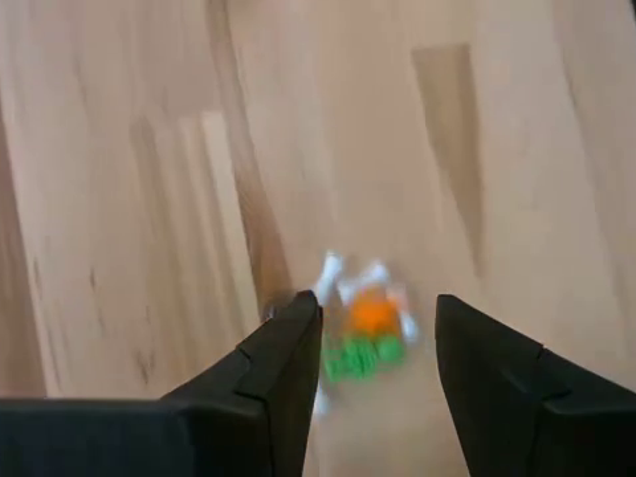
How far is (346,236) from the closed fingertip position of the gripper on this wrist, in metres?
0.090

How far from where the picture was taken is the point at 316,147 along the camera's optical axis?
0.199 metres

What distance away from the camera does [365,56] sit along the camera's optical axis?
0.675ft

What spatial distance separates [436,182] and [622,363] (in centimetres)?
13.3

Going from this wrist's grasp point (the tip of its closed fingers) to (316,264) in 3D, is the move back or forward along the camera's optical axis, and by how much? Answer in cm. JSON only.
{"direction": "forward", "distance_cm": 8.5}

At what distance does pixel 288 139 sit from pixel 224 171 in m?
0.032

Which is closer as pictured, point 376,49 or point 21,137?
point 21,137

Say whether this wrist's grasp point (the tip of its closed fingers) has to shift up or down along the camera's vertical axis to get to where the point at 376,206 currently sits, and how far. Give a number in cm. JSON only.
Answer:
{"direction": "up", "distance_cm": 3.5}

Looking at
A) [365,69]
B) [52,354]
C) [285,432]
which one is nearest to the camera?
[285,432]

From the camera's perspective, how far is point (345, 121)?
7.93 inches

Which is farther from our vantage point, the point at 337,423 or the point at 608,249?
the point at 608,249

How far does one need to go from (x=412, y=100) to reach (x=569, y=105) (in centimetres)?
8.6

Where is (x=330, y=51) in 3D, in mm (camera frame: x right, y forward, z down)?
(6, 204, -89)

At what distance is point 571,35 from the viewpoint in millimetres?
220

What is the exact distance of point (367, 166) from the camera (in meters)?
0.201

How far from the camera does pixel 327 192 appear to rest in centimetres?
19.7

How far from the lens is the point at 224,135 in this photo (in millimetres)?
194

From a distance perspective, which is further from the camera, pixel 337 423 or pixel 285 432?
pixel 337 423

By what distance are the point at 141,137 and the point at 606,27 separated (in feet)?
0.807

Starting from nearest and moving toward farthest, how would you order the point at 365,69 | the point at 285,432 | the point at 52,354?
the point at 285,432, the point at 52,354, the point at 365,69

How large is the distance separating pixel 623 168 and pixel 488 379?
205 mm

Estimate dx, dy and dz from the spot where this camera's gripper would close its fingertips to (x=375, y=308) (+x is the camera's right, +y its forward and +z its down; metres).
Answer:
(0.010, 0.085, 0.012)

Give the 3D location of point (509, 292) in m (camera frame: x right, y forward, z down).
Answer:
(0.093, 0.203, 0.026)

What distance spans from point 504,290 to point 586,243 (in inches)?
2.07

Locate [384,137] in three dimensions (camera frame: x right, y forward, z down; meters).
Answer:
(0.032, 0.203, -0.048)

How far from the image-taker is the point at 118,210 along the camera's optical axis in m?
0.186

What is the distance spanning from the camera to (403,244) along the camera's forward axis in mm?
199
